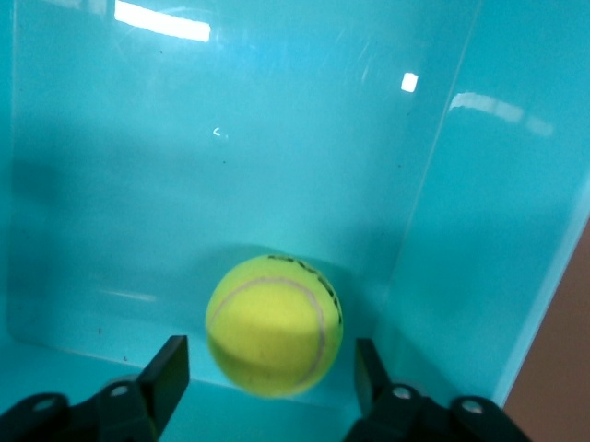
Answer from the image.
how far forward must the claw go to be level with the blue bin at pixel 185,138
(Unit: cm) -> About 3.3 cm.
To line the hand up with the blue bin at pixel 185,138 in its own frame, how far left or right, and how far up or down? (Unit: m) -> Left by 0.047 m, then up by 0.100 m.
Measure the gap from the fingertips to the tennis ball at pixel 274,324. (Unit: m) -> About 0.023 m.
